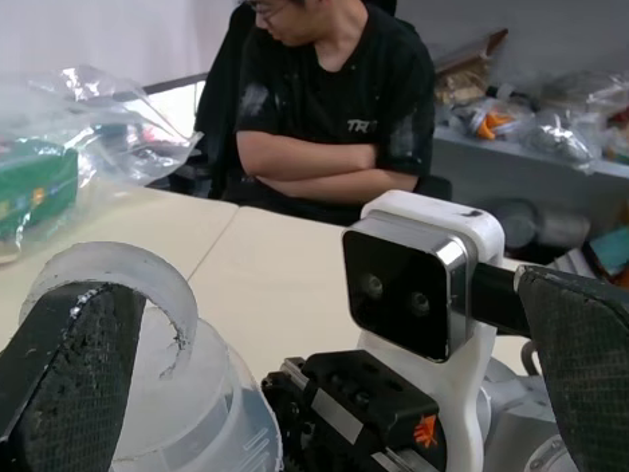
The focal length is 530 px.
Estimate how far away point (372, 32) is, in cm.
97.6
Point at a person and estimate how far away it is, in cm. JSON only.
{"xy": [315, 79], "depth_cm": 99.9}
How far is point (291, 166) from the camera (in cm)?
100.9
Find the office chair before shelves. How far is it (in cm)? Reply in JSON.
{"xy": [220, 101], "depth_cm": 109.2}
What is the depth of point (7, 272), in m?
0.472
